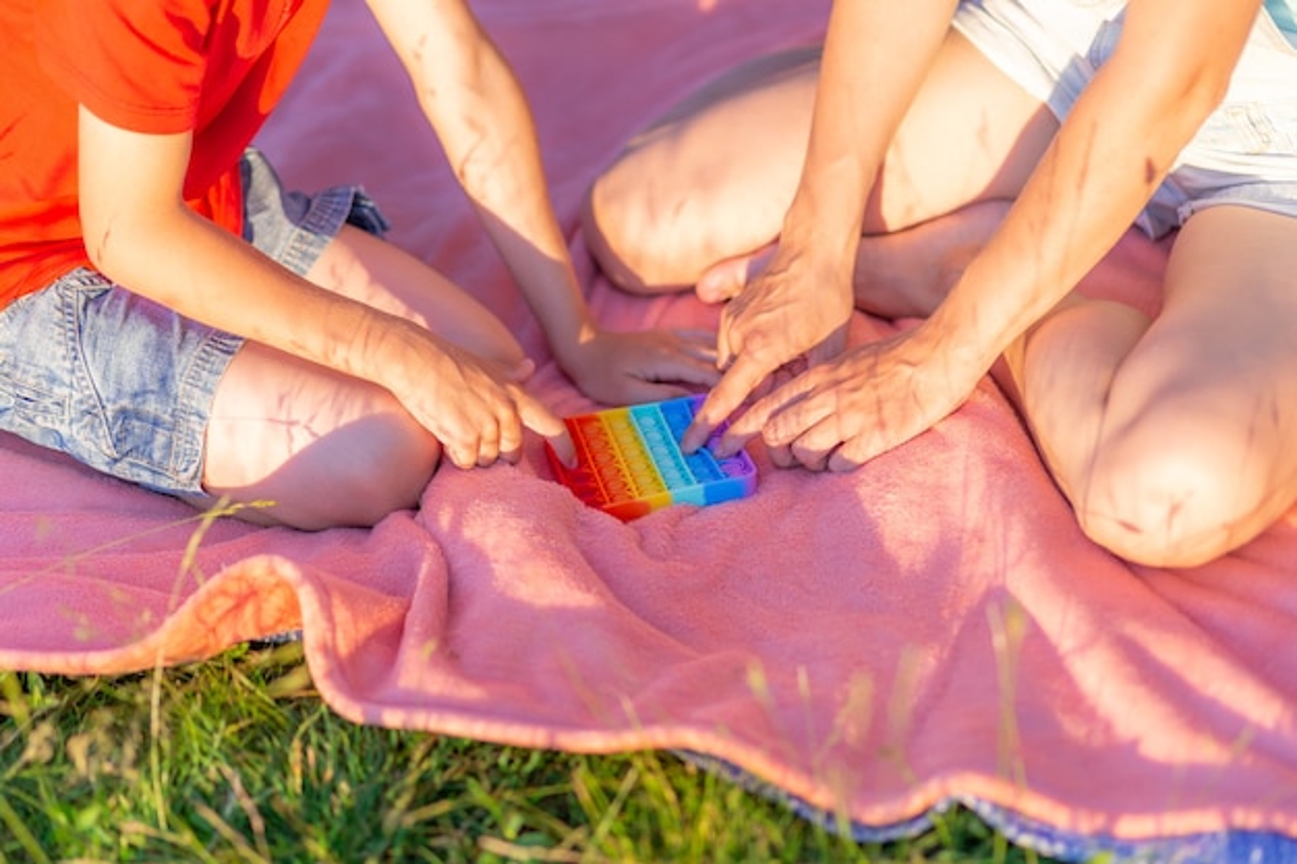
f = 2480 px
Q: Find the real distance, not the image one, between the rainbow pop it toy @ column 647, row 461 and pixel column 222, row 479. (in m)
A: 0.25
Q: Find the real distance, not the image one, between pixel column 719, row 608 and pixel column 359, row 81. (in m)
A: 0.73
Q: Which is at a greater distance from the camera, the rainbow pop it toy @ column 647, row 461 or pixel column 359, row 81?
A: pixel column 359, row 81
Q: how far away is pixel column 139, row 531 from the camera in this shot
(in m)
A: 1.47
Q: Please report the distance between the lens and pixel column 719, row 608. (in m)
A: 1.39
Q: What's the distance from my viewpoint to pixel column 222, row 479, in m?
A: 1.48
